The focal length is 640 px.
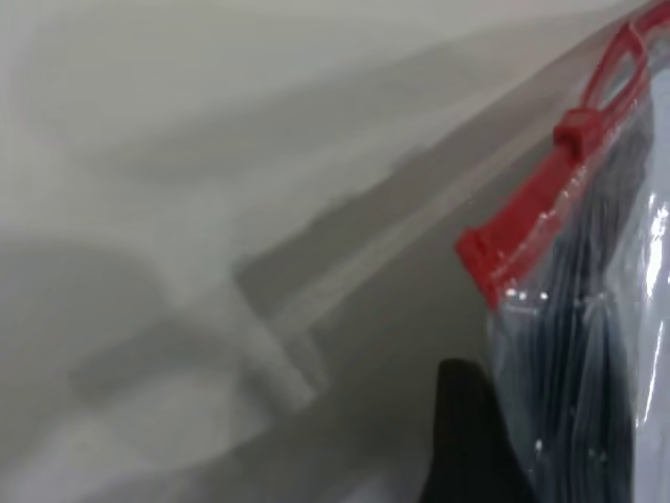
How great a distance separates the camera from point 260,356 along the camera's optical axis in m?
0.140

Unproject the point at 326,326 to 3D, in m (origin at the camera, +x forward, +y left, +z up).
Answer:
(0.152, 0.004, -0.016)

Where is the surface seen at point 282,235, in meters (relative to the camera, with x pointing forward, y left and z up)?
(0.148, 0.014, 0.006)

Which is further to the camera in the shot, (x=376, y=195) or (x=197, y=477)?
(x=376, y=195)

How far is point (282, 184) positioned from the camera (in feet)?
0.492

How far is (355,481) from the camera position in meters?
0.151

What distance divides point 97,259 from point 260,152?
0.045m

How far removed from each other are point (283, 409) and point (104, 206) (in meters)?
0.057

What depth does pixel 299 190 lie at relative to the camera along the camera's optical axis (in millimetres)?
150

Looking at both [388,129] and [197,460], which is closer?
[197,460]

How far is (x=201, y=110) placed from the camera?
0.139 metres

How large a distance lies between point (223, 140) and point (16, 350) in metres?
0.061

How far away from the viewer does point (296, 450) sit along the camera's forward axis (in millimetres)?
142

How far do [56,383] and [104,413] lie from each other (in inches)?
0.40

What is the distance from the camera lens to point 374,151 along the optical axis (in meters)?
0.170

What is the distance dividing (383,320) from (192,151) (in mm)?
63

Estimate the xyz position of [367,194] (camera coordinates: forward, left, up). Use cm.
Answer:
(16.6, -0.7, 1.7)

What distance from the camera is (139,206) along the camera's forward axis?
0.127 m

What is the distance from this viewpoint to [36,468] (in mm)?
109

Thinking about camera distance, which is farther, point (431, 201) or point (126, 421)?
point (431, 201)
